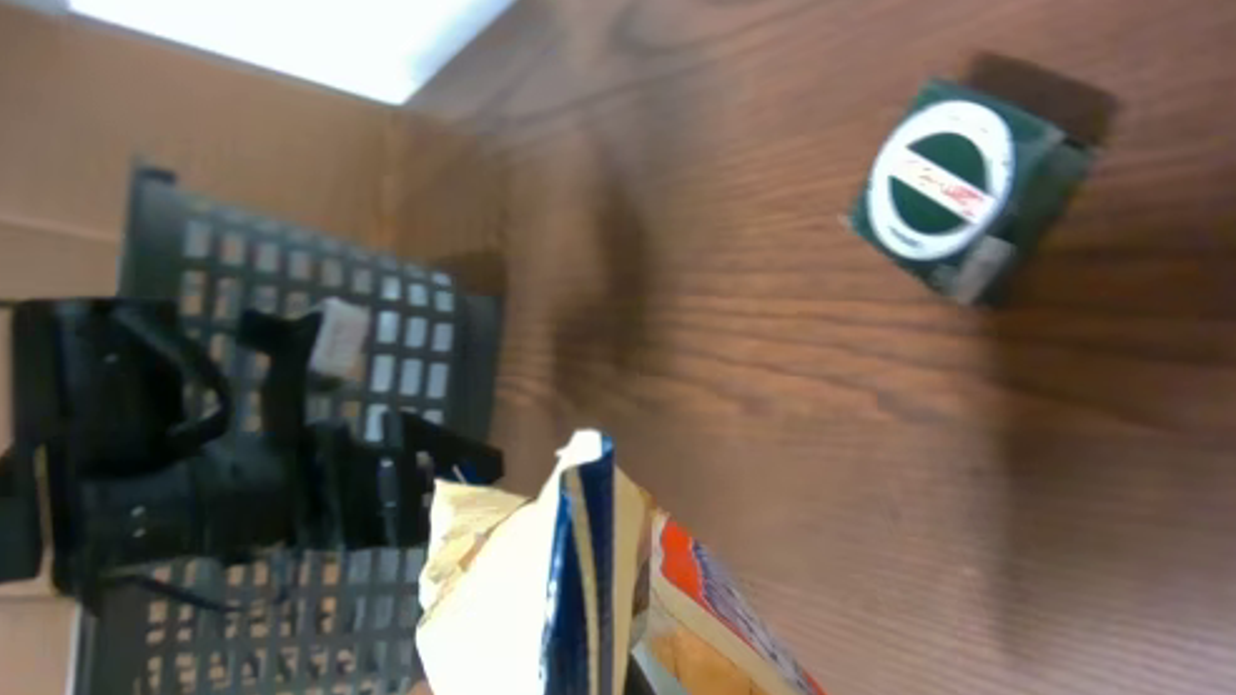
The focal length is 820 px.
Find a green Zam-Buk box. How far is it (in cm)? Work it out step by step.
Pixel: (976, 174)
Opposite edges: (891, 138), (1039, 237)
Span in pixels = sqrt((1039 - 891)^2 + (237 - 138)^2) = 178 px
Real span: about 6.5 cm
Distance from the camera = focal length * real span / span in pixels = 820 * 6.5 / 178 = 29.9 cm
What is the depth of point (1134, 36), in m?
0.259
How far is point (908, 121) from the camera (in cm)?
30.2
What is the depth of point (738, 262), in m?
0.418
